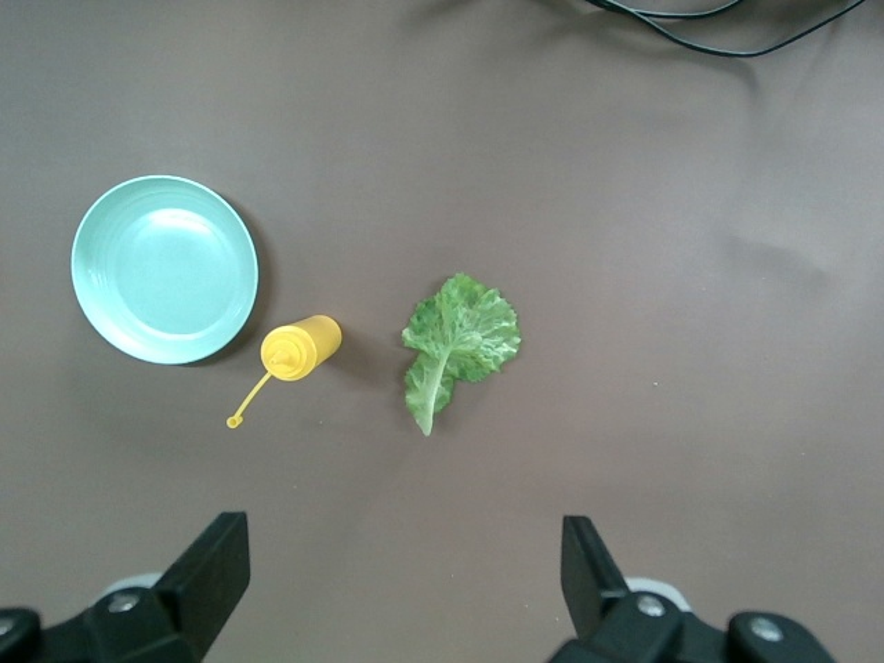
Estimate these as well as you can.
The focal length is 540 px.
- Leave the rightmost of the two items and take the other. Which one gets taken, the yellow squeeze bottle at (296, 348) or the green lettuce leaf?
a. the green lettuce leaf
b. the yellow squeeze bottle
- b
- Picture this frame reflected across its horizontal center line. On which side of the yellow squeeze bottle at (296, 348), right or left, does the green lettuce leaf land?
a. right
b. left
- a
- Which way should the mint green plate at (163, 261) slide to get farther from the centre of the photo, left or right?
a. left
b. right
- a
